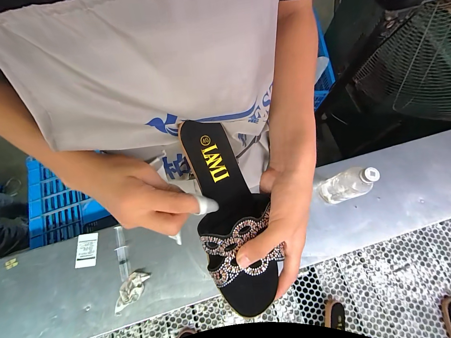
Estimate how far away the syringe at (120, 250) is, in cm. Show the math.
Edges: (116, 226), (127, 277)
True size: about 13.4 cm
Size in pixels = sqrt((127 - 116)^2 + (277 - 226)^2) = 52 px
Focal length: about 200 px
Depth = focal length * true size / size in pixels = 200 * 13.4 / 52 = 51.5 cm
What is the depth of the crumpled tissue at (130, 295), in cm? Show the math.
Edges: (139, 269), (118, 315)
True size: about 12.0 cm
Size in pixels = sqrt((139 - 118)^2 + (315 - 269)^2) = 51 px
Depth = focal length * true size / size in pixels = 200 * 12.0 / 51 = 47.1 cm
